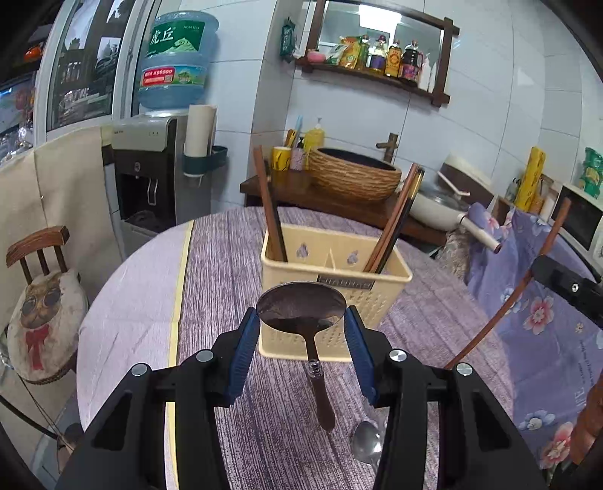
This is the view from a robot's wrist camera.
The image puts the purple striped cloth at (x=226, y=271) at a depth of 39cm.
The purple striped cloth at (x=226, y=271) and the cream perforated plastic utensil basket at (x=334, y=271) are 26cm apart.
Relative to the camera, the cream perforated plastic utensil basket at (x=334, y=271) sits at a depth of 19cm.
